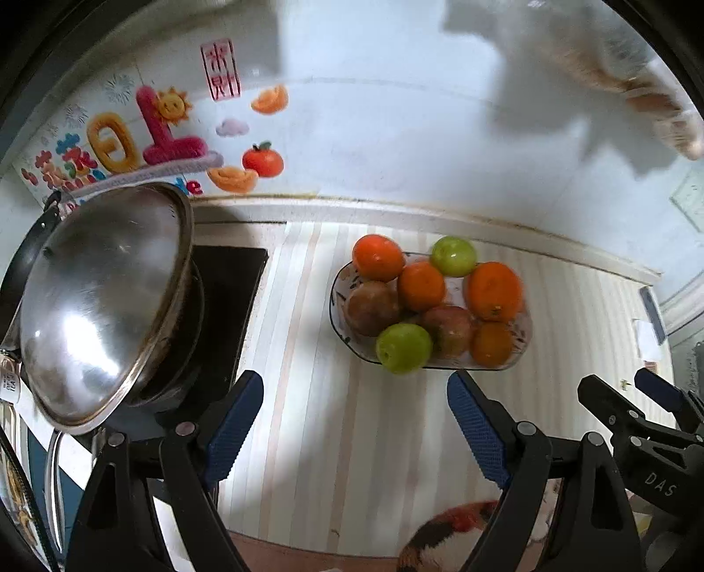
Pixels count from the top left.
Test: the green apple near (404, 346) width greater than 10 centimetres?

No

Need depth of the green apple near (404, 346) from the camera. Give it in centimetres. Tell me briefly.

Relative to the camera, the green apple near (404, 346) sits at a depth of 25.9 centimetres.

